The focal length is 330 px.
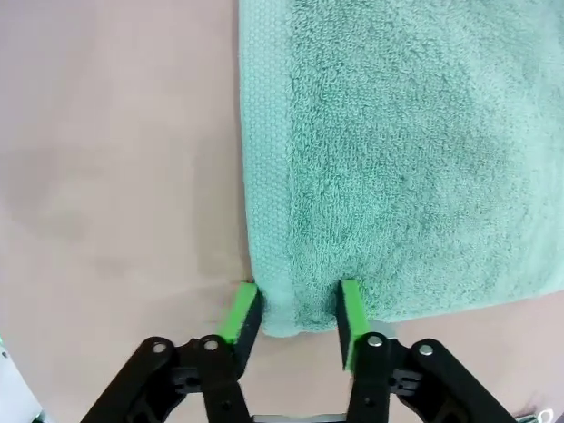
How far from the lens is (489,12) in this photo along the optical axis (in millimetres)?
111

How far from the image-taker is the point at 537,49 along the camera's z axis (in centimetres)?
11.7

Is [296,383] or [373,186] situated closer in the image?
[373,186]

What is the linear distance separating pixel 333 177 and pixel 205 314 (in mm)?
91

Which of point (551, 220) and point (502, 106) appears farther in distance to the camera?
point (551, 220)

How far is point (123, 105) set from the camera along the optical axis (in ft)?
0.40

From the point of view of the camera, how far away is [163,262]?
0.14 metres

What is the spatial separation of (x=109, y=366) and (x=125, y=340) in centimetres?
3.0

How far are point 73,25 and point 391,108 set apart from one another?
0.14 meters

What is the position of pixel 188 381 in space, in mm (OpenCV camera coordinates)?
(-31, 55, 94)

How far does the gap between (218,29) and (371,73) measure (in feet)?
0.21

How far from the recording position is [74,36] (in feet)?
0.35

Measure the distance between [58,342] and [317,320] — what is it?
0.16 metres

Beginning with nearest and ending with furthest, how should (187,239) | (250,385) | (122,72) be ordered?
1. (122,72)
2. (187,239)
3. (250,385)

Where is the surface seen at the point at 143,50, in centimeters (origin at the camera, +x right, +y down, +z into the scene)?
(-5.6, -6.5, 11.4)

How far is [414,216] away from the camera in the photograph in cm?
14.3

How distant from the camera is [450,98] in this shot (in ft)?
0.41

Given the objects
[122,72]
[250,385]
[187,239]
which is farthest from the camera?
[250,385]

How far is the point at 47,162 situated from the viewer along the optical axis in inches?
4.94

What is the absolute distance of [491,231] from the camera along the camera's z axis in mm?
149

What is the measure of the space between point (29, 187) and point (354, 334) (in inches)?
6.33

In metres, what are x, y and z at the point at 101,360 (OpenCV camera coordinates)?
(-0.111, 0.091, 0.166)
